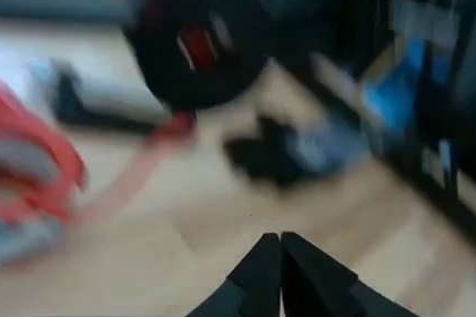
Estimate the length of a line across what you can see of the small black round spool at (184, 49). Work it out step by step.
Actual size ≈ 7.2 cm
Endpoints: (139, 68), (268, 16)
Size in pixels = √((268 - 139)² + (68 - 16)²) = 139 px
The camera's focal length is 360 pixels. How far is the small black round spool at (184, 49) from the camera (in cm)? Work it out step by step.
Depth = focal length × actual size / size in pixels = 360 × 7.2 / 139 = 18.6 cm
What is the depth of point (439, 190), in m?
0.535
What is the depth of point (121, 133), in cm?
36.3
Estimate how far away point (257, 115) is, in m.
0.495
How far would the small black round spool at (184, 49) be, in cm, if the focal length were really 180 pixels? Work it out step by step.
Depth = focal length × actual size / size in pixels = 180 × 7.2 / 139 = 9.3 cm
